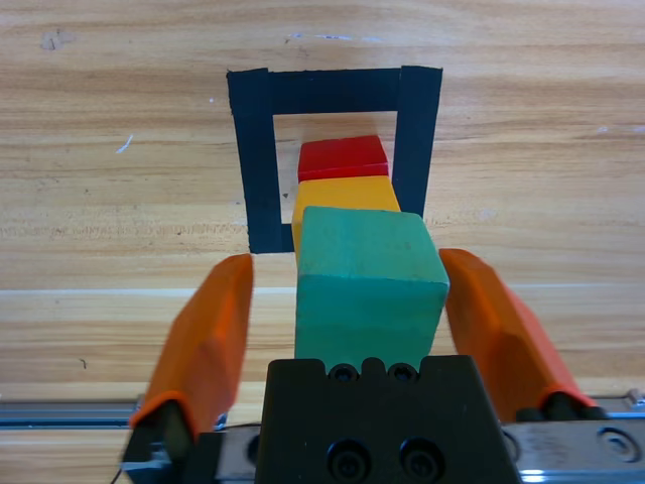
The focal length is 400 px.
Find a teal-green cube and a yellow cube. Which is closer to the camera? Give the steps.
Teal-green cube: pixel (373, 277), depth ≈ 10.5 cm
Yellow cube: pixel (357, 192), depth ≈ 15.8 cm
Comparison: 10.5 < 15.8
Closer: teal-green cube
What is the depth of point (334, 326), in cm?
11.3
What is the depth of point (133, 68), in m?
0.187
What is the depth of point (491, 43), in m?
0.180
